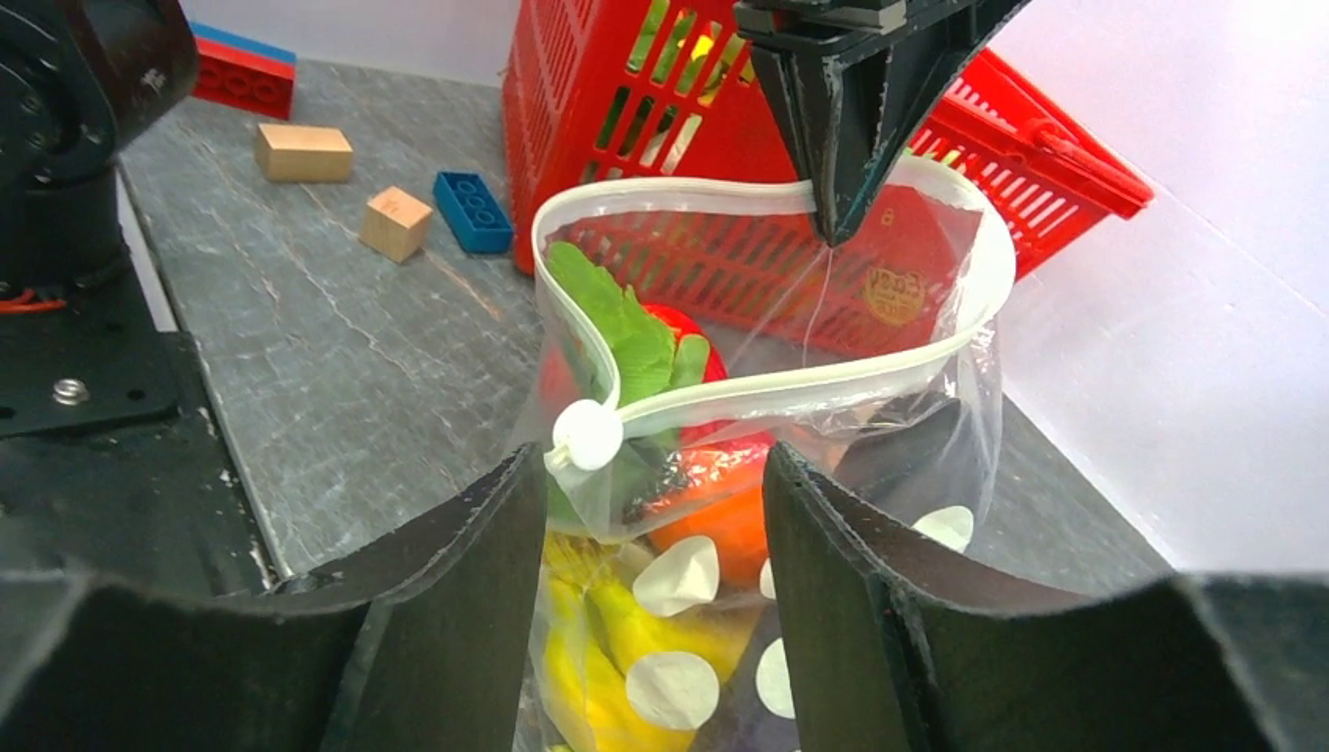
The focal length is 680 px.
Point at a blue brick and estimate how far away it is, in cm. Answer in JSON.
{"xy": [472, 212], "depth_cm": 46.4}
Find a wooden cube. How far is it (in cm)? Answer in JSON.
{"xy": [301, 152], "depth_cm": 41.8}
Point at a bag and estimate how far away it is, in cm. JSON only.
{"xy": [740, 337], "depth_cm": 29.8}
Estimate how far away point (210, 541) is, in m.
0.267
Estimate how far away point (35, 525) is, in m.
0.242
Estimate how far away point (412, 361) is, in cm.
37.9
